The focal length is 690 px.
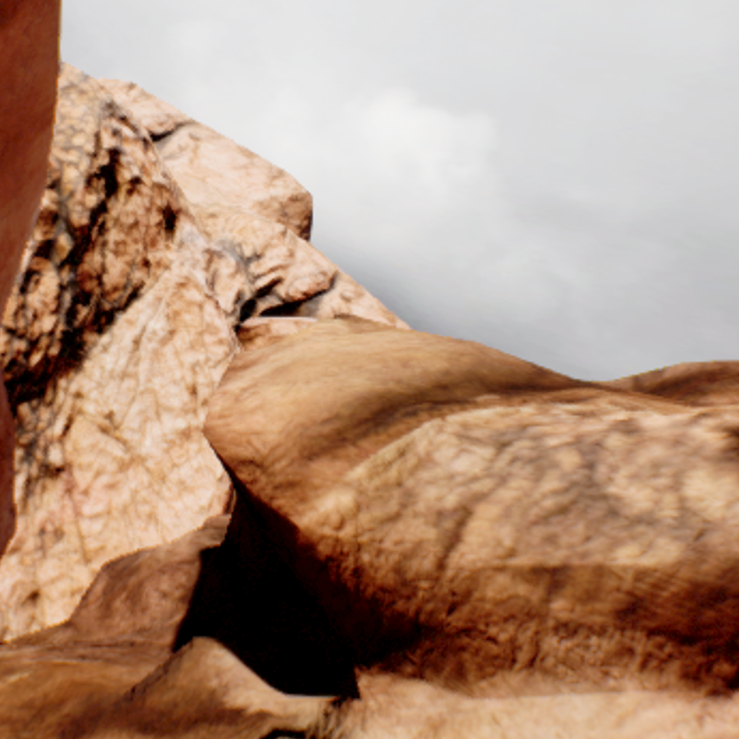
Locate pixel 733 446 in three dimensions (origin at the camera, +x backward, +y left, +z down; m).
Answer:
(-4.00, -1.79, 0.34)

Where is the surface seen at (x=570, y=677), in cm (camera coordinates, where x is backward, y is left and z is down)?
(-415, -98, 155)

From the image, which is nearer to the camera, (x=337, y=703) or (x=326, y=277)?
(x=337, y=703)

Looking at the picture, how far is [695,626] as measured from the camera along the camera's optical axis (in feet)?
13.0

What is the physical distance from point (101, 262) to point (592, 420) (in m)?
26.2

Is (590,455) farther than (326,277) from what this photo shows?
No

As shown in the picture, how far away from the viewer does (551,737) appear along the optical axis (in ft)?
13.0

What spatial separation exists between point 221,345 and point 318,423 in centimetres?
2957

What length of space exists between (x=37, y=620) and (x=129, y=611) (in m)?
19.0

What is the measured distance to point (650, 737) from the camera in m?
3.91

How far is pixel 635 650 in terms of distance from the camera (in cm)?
409

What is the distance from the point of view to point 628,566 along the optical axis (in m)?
3.99

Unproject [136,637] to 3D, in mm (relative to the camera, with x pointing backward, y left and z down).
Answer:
(-6105, 2058, 2267)

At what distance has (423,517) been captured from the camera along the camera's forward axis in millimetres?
4175

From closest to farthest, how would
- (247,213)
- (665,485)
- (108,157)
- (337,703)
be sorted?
(665,485) → (337,703) → (108,157) → (247,213)

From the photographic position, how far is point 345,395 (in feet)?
15.7

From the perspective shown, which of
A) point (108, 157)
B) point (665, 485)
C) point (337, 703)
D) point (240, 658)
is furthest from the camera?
point (108, 157)

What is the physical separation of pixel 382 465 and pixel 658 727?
68.4 inches

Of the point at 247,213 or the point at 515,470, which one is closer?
the point at 515,470

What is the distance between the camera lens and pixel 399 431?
4.47 metres

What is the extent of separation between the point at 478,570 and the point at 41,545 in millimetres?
24188

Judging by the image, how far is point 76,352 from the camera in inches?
1065

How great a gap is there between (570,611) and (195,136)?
243 ft
